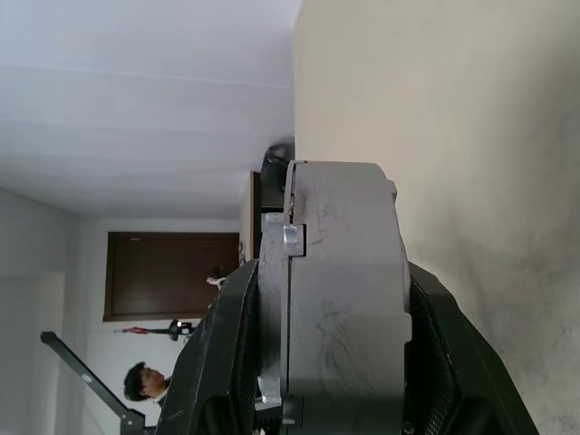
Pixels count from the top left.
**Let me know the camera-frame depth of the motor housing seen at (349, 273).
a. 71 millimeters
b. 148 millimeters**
a.

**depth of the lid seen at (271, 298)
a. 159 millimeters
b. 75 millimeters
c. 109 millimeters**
b.

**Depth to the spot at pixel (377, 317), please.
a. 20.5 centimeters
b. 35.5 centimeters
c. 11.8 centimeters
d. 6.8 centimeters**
d.

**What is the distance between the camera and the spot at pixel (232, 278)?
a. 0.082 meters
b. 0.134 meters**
a.

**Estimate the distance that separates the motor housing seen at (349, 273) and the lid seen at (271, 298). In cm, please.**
1.7 centimeters.

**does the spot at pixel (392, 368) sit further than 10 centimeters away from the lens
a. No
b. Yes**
a.

